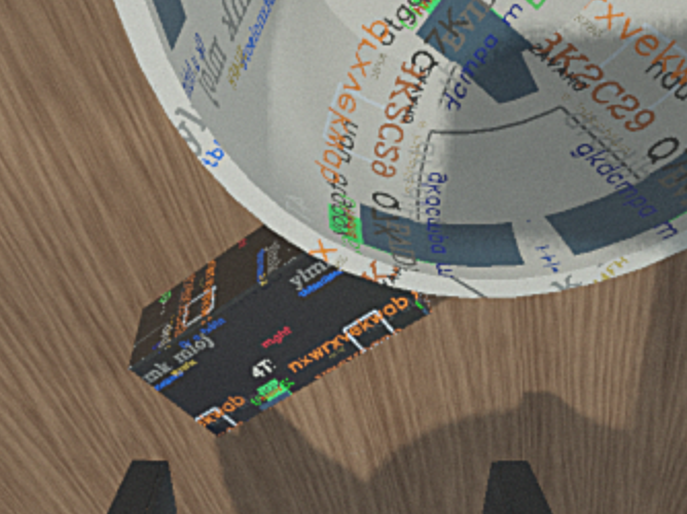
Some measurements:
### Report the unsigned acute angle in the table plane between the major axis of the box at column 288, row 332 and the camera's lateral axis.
35°.

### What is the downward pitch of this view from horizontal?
57°.

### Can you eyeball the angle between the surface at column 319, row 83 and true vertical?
34°.

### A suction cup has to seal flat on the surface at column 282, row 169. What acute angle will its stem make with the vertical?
82°.

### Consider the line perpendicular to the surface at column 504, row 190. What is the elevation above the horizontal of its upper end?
20°.

